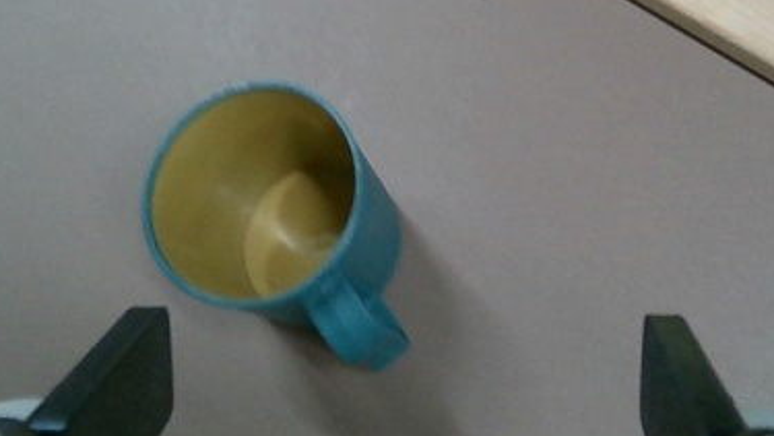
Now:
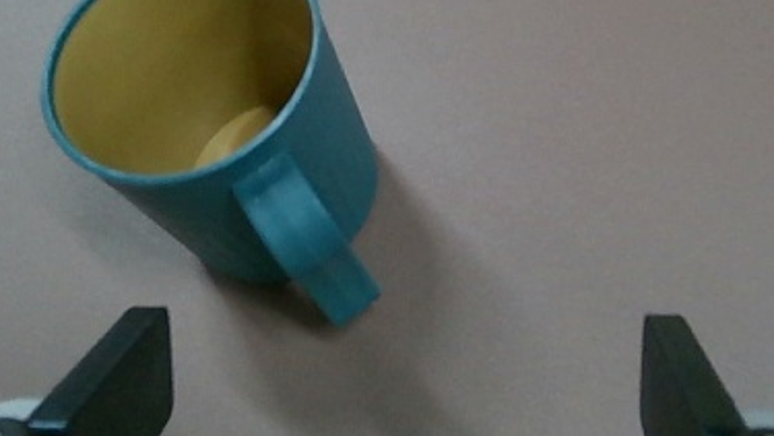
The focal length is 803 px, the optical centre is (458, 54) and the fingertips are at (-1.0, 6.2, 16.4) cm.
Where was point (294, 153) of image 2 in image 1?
[345, 269]
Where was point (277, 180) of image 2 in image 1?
[334, 295]
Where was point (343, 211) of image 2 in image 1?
[375, 278]
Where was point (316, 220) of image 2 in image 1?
[363, 321]
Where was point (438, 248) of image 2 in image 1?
[451, 294]
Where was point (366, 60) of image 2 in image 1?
[380, 124]
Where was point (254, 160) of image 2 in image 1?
[319, 283]
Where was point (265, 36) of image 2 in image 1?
[303, 133]
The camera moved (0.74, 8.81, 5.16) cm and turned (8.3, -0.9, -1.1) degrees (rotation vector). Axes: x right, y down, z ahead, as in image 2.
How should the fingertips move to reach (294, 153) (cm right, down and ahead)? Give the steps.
In image 1: (345, 269)
Lens distortion: small
Corrected for the turn = (345, 269) rotated by (-8.3, 0.9, 1.1) degrees = (347, 397)
Parallax in y = 397 - 153 = 244 px
Pixels from centre = 397 - 54 = 343 px
Depth = (focal length * move down - pixels from centre * move ahead) / parallax = (803 * 8.81 - 343 * 5.16) / 244 = (7074.43 - 1769.88) / 244 = 5304.55 / 244 = 21.7 cm
Right of the camera = (x - centre x) * depth / focal length = (294 - 458) * 21.7 / 803 = -4.4 cm
Down from the camera = (y - centre y) * depth / focal length = (153 - 54) * 21.7 / 803 = 2.7 cm
Offset = (right, down, depth) - fingertips = (-4.4, 2.7, 21.7) - (-1.0, 6.2, 16.4) = (-3.4, -3.5, 5.3) cm
Would the fingertips close on that exact spot? no
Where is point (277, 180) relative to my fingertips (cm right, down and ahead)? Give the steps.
In image 1: (334, 295)
Lens distortion: small
Corrected for the turn = (334, 295) rotated by (-8.3, 0.9, 1.1) degrees = (334, 425)
Parallax in y = 425 - 180 = 245 px
Pixels from centre = 425 - 54 = 371 px
Depth = (focal length * move down - pixels from centre * move ahead) / parallax = (803 * 8.81 - 371 * 5.16) / 245 = (7074.43 - 1914.36) / 245 = 5160.07 / 245 = 21.1 cm
Right of the camera = (x - centre x) * depth / focal length = (277 - 458) * 21.1 / 803 = -4.8 cm
Down from the camera = (y - centre y) * depth / focal length = (180 - 54) * 21.1 / 803 = 3.3 cm
Offset = (right, down, depth) - fingertips = (-4.8, 3.3, 21.1) - (-1.0, 6.2, 16.4) = (-3.8, -2.9, 4.7) cm
Would the fingertips close on that exact spot? no
